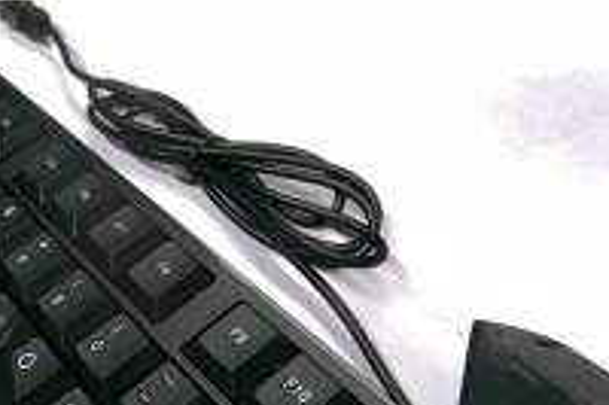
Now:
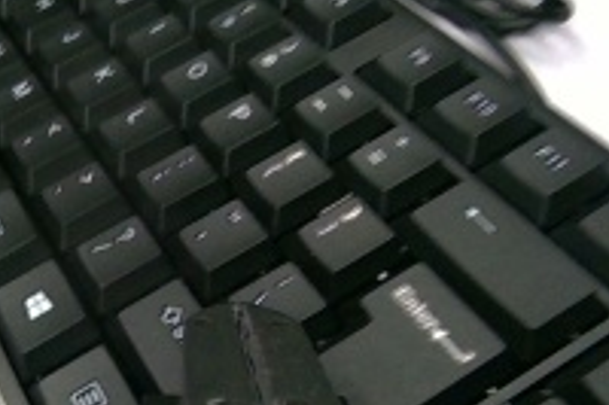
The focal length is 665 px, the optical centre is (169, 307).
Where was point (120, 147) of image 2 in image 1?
out of view
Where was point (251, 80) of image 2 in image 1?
[78, 369]
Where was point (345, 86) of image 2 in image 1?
[168, 373]
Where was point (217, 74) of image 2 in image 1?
[46, 364]
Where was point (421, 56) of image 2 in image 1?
[240, 334]
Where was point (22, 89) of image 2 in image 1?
out of view
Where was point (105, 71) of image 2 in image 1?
out of view
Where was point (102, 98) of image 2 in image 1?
out of view
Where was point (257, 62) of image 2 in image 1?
[84, 347]
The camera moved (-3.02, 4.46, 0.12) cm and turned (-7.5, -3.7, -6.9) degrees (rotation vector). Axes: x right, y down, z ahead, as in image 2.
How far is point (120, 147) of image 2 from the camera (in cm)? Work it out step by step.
Match in image 1: out of view, so can't triangulate
Depth by eye ≈ 15.0 cm
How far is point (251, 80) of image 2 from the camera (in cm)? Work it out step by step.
Match in image 1: (78, 369)
Lens distortion: small
Without the rotation = (78, 369) rotated by (7.5, 3.7, 6.9) degrees = (120, 273)
Shift in y = 273 - 80 = 193 px
Pixels from centre = 273 - 307 = -34 px
Depth = (focal length · move down - pixels from centre · move ahead) / shift = (665 · 4.46 - (-34) · 0.12) / 193 = (2965.9 - (-4.08)) / 193 = 2969.98 / 193 = 15.4 cm
